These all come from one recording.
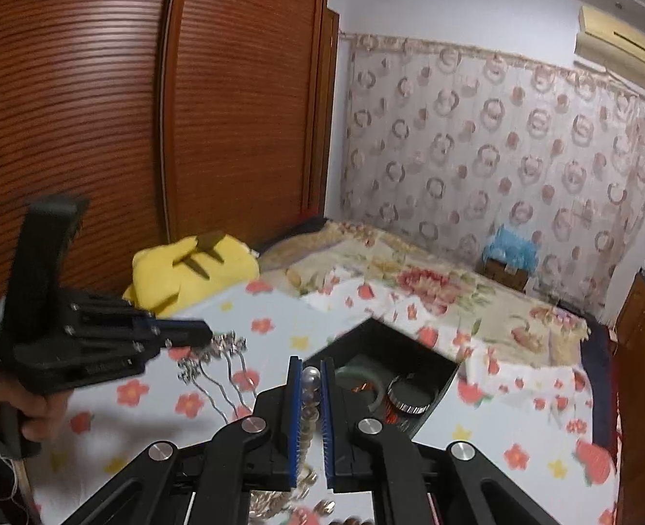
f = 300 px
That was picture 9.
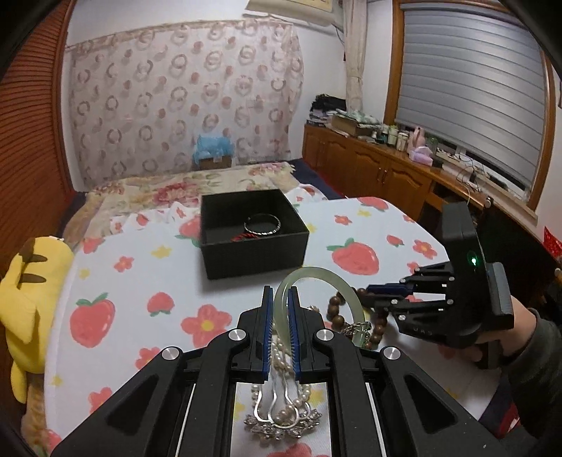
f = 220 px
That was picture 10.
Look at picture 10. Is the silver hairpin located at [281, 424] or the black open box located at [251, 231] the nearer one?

The silver hairpin

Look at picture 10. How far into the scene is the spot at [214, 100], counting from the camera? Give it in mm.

1636 mm

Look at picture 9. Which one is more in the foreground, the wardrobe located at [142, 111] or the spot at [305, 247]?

The wardrobe located at [142, 111]

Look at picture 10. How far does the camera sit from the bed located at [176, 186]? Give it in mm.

1115 mm

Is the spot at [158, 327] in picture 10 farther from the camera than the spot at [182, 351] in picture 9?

No

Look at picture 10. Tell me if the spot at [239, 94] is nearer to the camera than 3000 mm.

Yes

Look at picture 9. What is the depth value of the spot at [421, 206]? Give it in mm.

2062 mm

